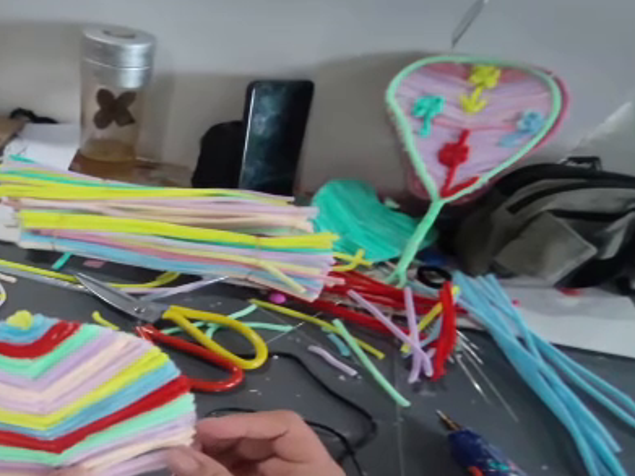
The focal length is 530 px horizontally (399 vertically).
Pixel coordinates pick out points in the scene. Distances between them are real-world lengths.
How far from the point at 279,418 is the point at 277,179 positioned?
1.568 feet

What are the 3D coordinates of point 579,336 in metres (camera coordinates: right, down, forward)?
(0.264, 0.143, 0.642)

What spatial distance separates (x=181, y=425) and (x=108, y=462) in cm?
4.3

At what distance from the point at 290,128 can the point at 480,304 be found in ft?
1.050

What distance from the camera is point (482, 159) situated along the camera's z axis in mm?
624

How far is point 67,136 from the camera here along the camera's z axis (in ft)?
2.100

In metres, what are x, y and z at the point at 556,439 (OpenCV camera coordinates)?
(0.204, 0.229, 0.489)

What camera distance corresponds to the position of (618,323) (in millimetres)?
686

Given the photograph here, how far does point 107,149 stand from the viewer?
62.0cm

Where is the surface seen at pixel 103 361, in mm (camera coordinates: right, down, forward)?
(-94, 70, 222)

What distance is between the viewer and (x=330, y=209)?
0.652m

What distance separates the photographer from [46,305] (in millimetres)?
424

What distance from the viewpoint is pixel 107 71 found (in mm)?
559

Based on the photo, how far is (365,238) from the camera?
25.31 inches

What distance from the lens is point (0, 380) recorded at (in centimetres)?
20.4
